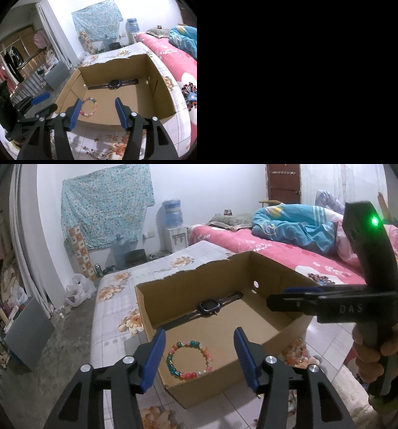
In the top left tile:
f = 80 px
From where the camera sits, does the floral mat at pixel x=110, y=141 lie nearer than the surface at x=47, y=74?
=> yep
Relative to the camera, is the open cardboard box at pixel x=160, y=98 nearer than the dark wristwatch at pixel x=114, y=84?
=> yep
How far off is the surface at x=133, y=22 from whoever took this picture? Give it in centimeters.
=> 120.2
